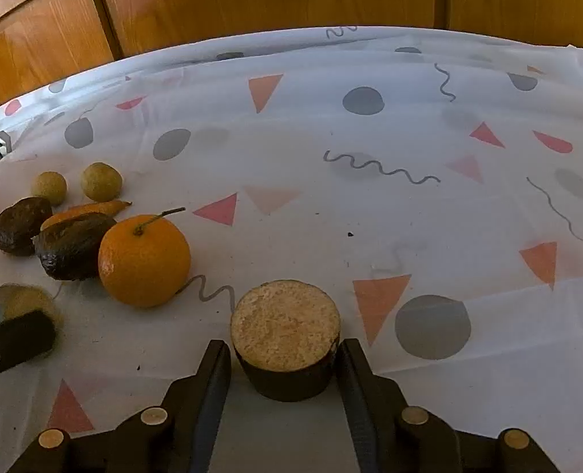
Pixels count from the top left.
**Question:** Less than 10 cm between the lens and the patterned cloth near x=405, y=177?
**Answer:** no

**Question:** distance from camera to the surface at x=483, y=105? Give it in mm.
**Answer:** 227 mm

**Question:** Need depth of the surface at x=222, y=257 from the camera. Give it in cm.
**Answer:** 16.0 cm

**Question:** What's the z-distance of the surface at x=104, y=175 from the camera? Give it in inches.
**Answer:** 7.7 in

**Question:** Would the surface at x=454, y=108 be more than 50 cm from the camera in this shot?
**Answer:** no

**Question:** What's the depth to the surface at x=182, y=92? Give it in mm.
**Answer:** 244 mm

